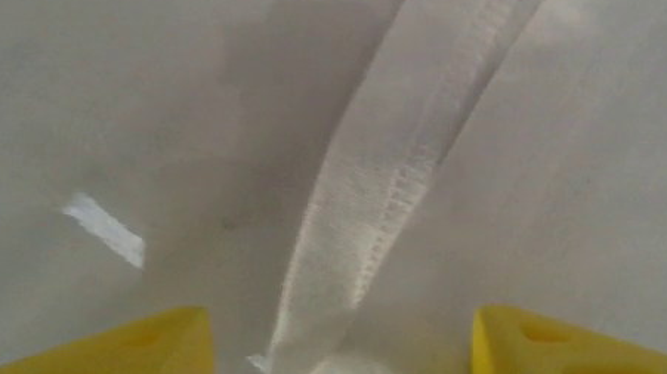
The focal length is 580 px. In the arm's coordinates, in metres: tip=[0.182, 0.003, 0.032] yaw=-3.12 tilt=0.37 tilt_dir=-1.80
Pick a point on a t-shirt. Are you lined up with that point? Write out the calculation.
T-shirt: at (613, 135)
Where the gripper would land: (332, 293)
Error right in the picture ≈ 0.055 m
Error up in the picture ≈ 0.029 m
Picture right, in the arm's axes = (cos(yaw), sin(yaw)) = (cos(-3.12), sin(-3.12)) = (-1.000, -0.022)
Picture up, in the arm's axes = (-sin(yaw), cos(yaw)) = (0.022, -1.000)
Move = error right × picture right + error up × picture up = 0.055 × (-1.000, -0.022) + 0.029 × (0.022, -1.000) = (-0.054, -0.030) m
Goal = tip + move = (0.182, 0.003) + (-0.054, -0.030) = (0.128, -0.027) m
Distance to move = √((-0.054)² + (-0.030)²) = 0.062 m
Lined up (within 0.02 m)? 0.062 ≥ 0.02, so no
